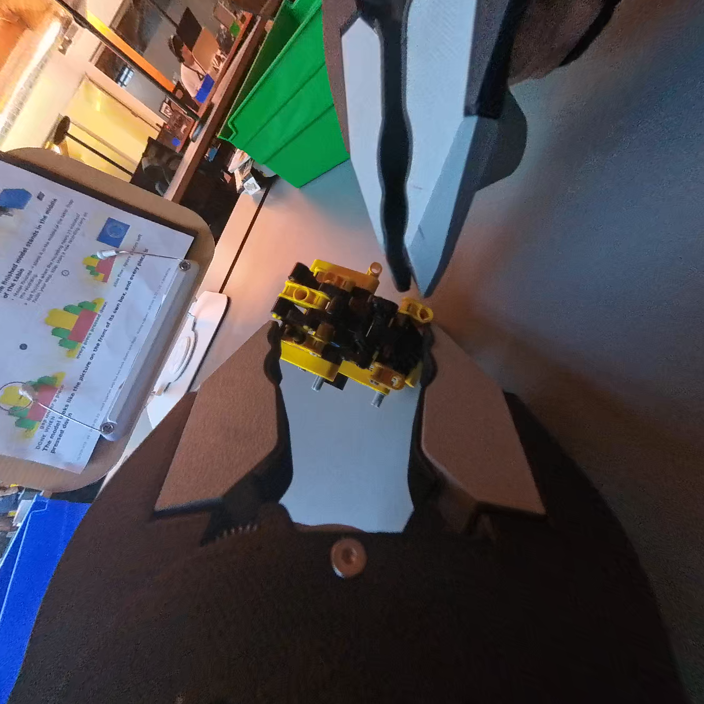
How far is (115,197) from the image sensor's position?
34.7cm

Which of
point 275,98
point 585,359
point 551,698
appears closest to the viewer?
point 551,698

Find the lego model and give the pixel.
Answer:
(350, 335)

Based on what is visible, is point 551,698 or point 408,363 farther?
point 408,363

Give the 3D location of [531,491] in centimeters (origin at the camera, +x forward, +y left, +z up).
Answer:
(6.4, -3.9, -3.0)

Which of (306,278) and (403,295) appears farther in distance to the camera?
(403,295)

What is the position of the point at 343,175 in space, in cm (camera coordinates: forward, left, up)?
(31.5, 0.9, 18.9)

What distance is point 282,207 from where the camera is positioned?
41.3 cm

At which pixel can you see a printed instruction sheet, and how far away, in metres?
(68, 323), 0.317 metres

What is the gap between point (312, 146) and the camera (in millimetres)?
314

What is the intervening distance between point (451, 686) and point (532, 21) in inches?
7.28

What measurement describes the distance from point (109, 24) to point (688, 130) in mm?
7361

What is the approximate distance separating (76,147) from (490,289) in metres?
6.914

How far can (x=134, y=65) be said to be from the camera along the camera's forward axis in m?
1.496

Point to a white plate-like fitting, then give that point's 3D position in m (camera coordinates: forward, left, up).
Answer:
[202,331], at (0.451, 0.229, 0.031)

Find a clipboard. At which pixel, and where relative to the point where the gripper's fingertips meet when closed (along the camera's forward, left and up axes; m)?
(114,289), offset (0.180, 0.267, 0.055)

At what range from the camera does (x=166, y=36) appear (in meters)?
4.486

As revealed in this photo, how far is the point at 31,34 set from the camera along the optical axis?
4455 mm

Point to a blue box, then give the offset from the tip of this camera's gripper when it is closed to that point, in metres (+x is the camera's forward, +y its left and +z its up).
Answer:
(22,564), offset (0.066, 0.242, -0.171)

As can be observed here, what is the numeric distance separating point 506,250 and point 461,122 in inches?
3.20

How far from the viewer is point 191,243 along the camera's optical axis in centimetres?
35.7

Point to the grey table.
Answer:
(590, 266)

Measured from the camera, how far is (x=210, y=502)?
62mm
